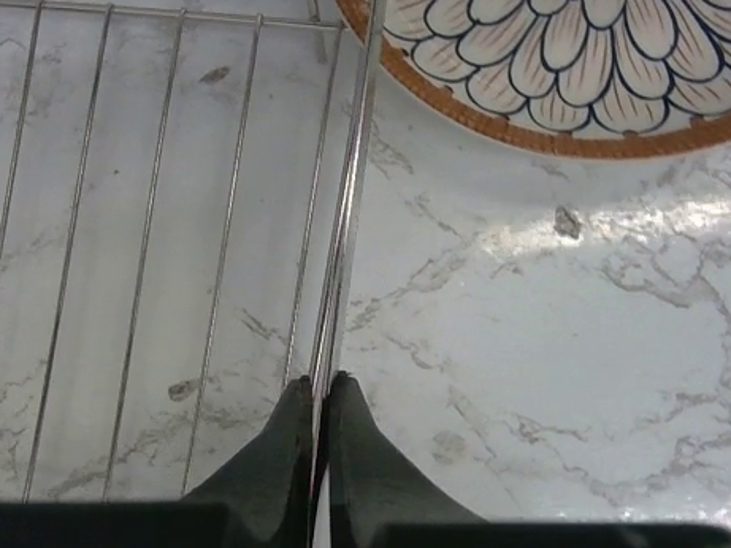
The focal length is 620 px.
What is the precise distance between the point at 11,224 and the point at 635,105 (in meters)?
0.248

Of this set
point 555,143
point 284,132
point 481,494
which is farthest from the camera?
point 284,132

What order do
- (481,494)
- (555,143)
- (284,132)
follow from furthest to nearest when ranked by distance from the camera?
(284,132)
(481,494)
(555,143)

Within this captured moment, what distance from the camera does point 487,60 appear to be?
9.12 inches

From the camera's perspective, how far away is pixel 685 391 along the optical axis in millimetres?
229

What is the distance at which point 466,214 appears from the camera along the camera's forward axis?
9.52 inches

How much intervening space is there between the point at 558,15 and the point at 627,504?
0.185m

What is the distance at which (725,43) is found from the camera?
230 mm

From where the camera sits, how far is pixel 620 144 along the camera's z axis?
20.8 cm

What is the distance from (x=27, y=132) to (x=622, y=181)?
24.2 cm

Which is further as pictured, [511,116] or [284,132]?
[284,132]

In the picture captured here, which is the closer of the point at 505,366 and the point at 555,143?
the point at 555,143

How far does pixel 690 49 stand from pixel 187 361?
21.9 centimetres

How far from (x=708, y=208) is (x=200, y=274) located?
19.4 cm

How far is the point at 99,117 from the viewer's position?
0.848 ft

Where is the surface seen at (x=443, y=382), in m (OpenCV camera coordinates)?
(0.029, 0.041, 0.236)

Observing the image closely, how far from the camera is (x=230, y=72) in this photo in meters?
0.255

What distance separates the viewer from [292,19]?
0.252 metres

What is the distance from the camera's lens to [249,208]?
24.9cm

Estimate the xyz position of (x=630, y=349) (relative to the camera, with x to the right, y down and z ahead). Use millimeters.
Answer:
(97, 28, 232)

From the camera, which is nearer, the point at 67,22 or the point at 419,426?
the point at 419,426

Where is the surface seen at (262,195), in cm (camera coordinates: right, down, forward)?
(-4.1, -3.1, 24.9)

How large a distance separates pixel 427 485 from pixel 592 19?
0.216 metres
